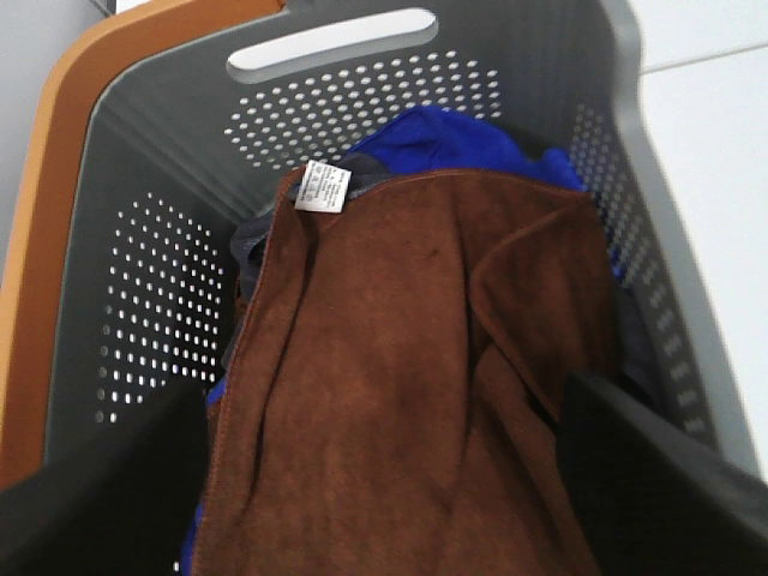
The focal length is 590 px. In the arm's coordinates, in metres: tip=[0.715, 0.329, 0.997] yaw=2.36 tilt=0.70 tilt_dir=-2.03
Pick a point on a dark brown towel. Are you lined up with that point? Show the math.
Dark brown towel: at (408, 396)
Going straight down, the gripper lands at: (458, 431)
Gap right in the image ≈ -0.023 m
Gap up in the image ≈ 0.016 m
Image right, in the arm's axes = (cos(yaw), sin(yaw)) = (cos(2.36), sin(2.36)) = (-0.710, 0.704)
Image up, in the arm's axes = (-sin(yaw), cos(yaw)) = (-0.704, -0.710)
Move = gap right × image right + gap up × image up = -0.023 × (-0.710, 0.704) + 0.016 × (-0.704, -0.710) = (0.005, -0.028) m
Target = tip + move = (0.715, 0.329) + (0.005, -0.028) = (0.720, 0.301) m
Distance to move = √(0.005² + (-0.028)²) = 0.028 m
Lined up (within 0.02 m)? 0.028 ≥ 0.02, so no
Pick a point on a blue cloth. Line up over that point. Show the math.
Blue cloth: at (432, 138)
Going straight down, the gripper lands at: (458, 431)
Gap right in the image ≈ -0.019 m
Gap up in the image ≈ 0.178 m
Image right, in the arm's axes = (cos(yaw), sin(yaw)) = (cos(2.36), sin(2.36)) = (-0.710, 0.704)
Image up, in the arm's axes = (-sin(yaw), cos(yaw)) = (-0.704, -0.710)
Move = gap right × image right + gap up × image up = -0.019 × (-0.710, 0.704) + 0.178 × (-0.704, -0.710) = (-0.112, -0.140) m
Target = tip + move = (0.715, 0.329) + (-0.112, -0.140) = (0.603, 0.189) m
Distance to move = √((-0.112)² + (-0.140)²) = 0.179 m
Lined up to begin with (within 0.02 m)? 0.179 ≥ 0.02, so no
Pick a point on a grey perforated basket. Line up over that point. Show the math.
Grey perforated basket: at (156, 300)
Going straight down, the gripper lands at: (458, 431)
Gap right in the image ≈ -0.169 m
Gap up in the image ≈ 0.071 m
Image right, in the arm's axes = (cos(yaw), sin(yaw)) = (cos(2.36), sin(2.36)) = (-0.710, 0.704)
Image up, in the arm's axes = (-sin(yaw), cos(yaw)) = (-0.704, -0.710)
Move = gap right × image right + gap up × image up = -0.169 × (-0.710, 0.704) + 0.071 × (-0.704, -0.710) = (0.070, -0.169) m
Target = tip + move = (0.715, 0.329) + (0.070, -0.169) = (0.785, 0.160) m
Distance to move = √(0.070² + (-0.169)²) = 0.183 m
Lined up to begin with (within 0.02 m)? 0.183 ≥ 0.02, so no
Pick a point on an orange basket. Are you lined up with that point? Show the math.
Orange basket: at (48, 240)
Going straight down, the gripper lands at: (458, 431)
Gap right in the image ≈ -0.175 m
Gap up in the image ≈ 0.081 m
Image right, in the arm's axes = (cos(yaw), sin(yaw)) = (cos(2.36), sin(2.36)) = (-0.710, 0.704)
Image up, in the arm's axes = (-sin(yaw), cos(yaw)) = (-0.704, -0.710)
Move = gap right × image right + gap up × image up = -0.175 × (-0.710, 0.704) + 0.081 × (-0.704, -0.710) = (0.067, -0.181) m
Target = tip + move = (0.715, 0.329) + (0.067, -0.181) = (0.782, 0.148) m
Distance to move = √(0.067² + (-0.181)²) = 0.193 m
Lined up (within 0.02 m)? 0.193 ≥ 0.02, so no
